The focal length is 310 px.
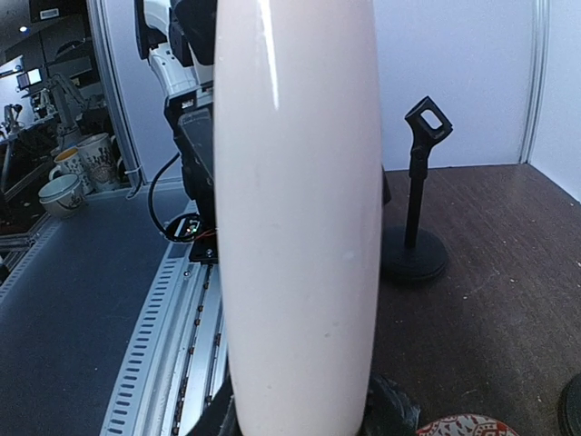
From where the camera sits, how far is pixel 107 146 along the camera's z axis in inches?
25.69

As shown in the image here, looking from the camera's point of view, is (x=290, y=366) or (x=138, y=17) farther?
(x=138, y=17)

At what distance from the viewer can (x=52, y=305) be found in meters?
0.365

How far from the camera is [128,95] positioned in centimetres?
57.9

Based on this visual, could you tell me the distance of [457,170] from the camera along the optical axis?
0.624 m

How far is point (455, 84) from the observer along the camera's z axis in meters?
0.597

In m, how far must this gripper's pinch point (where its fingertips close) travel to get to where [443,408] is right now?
0.231

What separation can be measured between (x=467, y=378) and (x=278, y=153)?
1.047ft

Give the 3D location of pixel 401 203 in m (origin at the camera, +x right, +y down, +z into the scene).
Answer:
(0.192, -0.023, 0.532)

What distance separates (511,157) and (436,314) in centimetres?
63.5

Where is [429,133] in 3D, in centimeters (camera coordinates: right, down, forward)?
(14.5, -8.9, 30.2)

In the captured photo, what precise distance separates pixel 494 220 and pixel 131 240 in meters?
0.642

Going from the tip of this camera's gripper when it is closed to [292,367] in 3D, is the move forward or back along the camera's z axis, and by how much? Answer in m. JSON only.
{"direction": "back", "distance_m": 0.041}

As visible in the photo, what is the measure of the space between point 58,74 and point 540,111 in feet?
5.319

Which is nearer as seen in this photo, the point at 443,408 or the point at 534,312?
the point at 443,408

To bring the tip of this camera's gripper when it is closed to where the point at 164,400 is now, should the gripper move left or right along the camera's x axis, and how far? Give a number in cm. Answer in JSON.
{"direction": "left", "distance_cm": 13.5}

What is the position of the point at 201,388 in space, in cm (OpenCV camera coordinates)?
(-9.6, 17.6, 27.1)

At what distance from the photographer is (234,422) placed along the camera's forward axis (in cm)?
6.8

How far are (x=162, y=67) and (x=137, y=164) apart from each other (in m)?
0.321

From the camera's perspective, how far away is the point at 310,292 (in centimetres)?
4.9

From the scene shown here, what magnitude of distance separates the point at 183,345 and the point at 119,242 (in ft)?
0.927

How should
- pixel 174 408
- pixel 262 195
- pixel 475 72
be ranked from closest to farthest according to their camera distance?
pixel 262 195, pixel 174 408, pixel 475 72

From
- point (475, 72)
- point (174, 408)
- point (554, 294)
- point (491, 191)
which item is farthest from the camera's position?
point (475, 72)

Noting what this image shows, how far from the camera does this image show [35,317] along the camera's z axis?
0.342 meters

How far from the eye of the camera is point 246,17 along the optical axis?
0.046m

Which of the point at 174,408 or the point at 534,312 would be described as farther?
the point at 534,312

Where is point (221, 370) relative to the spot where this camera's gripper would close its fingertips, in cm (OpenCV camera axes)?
(-7.9, 10.7, 19.7)
